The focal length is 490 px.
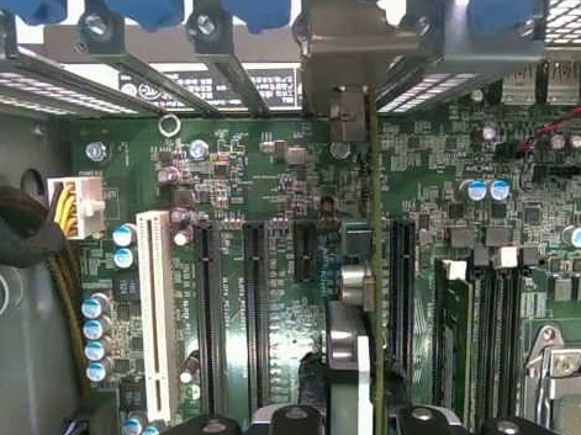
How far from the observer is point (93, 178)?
19.6cm

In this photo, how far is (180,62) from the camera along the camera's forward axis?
0.197m

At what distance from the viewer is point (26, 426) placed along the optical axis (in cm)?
18.2

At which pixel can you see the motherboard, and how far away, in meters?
(265, 282), 0.208 meters

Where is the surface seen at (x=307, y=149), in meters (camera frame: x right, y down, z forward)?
(0.007, -0.028, 0.202)

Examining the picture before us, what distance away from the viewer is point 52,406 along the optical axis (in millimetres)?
197

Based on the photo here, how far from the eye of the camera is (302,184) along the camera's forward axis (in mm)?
203

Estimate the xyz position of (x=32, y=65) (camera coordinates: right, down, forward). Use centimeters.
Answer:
(-5.4, -3.2, 10.6)

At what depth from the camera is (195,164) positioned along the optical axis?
204 mm

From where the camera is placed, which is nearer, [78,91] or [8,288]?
[78,91]

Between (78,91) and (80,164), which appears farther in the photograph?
(80,164)

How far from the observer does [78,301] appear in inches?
8.19

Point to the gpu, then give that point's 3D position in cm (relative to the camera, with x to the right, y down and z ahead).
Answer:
[352,350], at (1.6, 3.4, 12.3)

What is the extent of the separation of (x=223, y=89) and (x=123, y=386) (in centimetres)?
13.2

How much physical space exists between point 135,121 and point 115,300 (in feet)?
0.245

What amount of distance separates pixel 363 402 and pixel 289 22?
0.090m

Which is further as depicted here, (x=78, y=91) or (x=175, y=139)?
(x=175, y=139)

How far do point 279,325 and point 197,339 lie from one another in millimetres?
35

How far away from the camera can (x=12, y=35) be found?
9.5 centimetres
